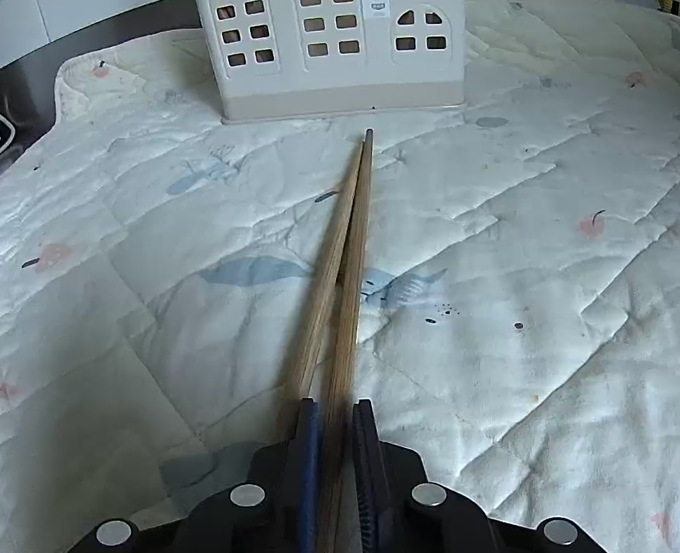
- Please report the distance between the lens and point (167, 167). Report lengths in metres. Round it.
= 0.27
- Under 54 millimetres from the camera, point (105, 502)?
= no
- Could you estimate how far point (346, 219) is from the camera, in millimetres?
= 199
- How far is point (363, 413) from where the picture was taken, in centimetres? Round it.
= 11
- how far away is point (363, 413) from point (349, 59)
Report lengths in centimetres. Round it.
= 25
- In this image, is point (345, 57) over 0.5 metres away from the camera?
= no
